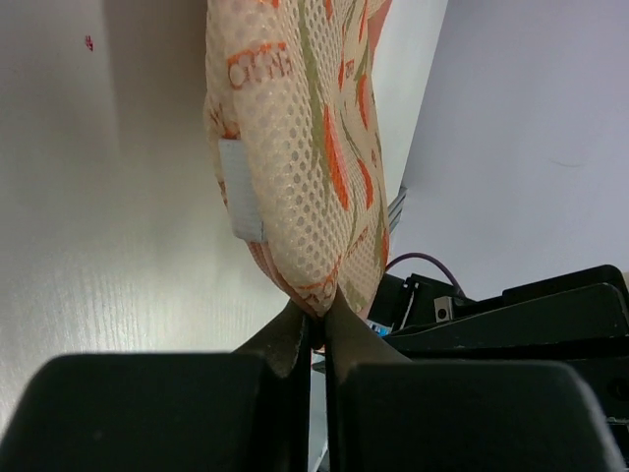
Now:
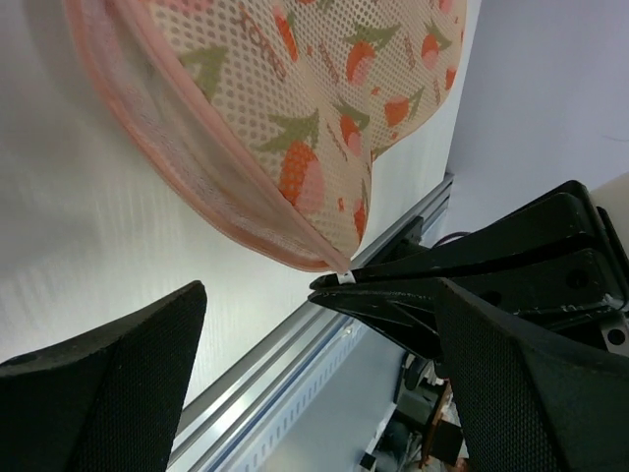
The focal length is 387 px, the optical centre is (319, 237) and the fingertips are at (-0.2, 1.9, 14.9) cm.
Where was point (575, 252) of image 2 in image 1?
[618, 357]
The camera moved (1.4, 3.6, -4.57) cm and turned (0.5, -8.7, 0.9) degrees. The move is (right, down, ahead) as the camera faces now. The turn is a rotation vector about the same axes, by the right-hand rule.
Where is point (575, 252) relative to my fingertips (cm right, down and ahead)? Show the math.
Match in image 1: (618, 357)
Lens distortion: small
Corrected for the turn = (618, 357) rotated by (-0.5, 8.7, -0.9) degrees = (729, 373)
Parallax in x = 729 − 575 = 154 px
Pixels from centre = 729 − 319 = 410 px
Depth = (focal length × move right − pixels from centre × move ahead) ÷ parallax = (387 × 1.4 − 410 × (-4.57)) ÷ 154 = (541.8 − (-1873.7)) ÷ 154 = 2415.5 ÷ 154 = 15.7 cm
Right of the camera = (x − centre x) × depth ÷ focal length = (575 − 319) × 15.7 ÷ 387 = 10.4 cm
Down from the camera = (y − centre y) × depth ÷ focal length = (252 − 237) × 15.7 ÷ 387 = 0.6 cm
From the fingertips = (right, down, depth) − fingertips = (10.4, 0.6, 15.7) − (-0.2, 1.9, 14.9) = (10.6, -1.3, 0.8) cm
Would closing now pinch that exact spot? no
